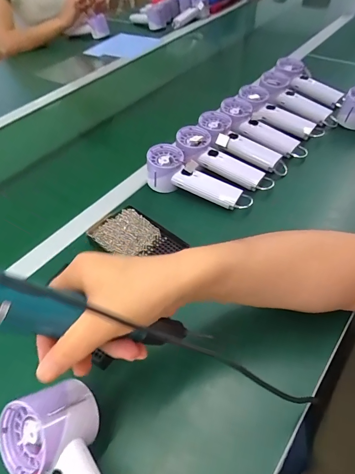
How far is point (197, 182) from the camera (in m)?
0.529
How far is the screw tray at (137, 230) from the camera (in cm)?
49.1
